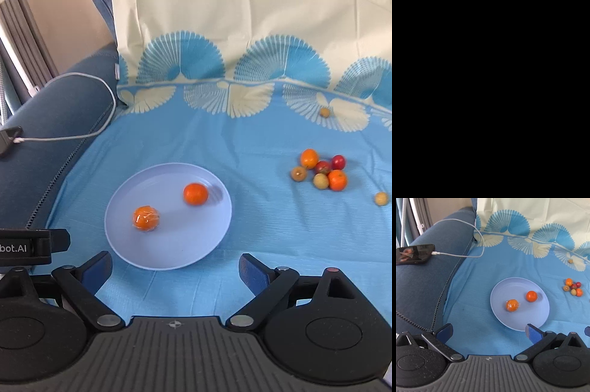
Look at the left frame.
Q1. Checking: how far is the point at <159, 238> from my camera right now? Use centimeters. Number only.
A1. 32.6

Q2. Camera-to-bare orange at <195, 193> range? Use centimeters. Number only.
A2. 34.2

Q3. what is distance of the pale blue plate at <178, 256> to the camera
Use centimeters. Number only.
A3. 30.2

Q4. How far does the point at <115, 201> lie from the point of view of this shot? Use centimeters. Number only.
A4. 35.5

